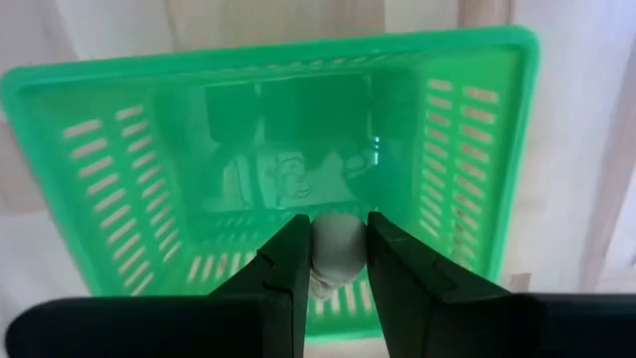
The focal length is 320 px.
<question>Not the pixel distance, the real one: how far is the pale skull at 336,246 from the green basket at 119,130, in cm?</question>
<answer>about 9.5 centimetres</answer>
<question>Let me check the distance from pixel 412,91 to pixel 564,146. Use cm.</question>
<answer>about 8.6 centimetres</answer>
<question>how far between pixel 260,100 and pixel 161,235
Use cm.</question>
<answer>about 7.9 centimetres</answer>
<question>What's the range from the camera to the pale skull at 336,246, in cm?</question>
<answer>about 9.7 centimetres</answer>
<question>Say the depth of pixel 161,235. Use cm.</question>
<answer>about 15.3 centimetres</answer>
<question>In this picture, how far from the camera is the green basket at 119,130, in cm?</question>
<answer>about 12.5 centimetres</answer>
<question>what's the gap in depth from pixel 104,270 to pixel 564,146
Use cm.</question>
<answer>about 4.2 centimetres</answer>
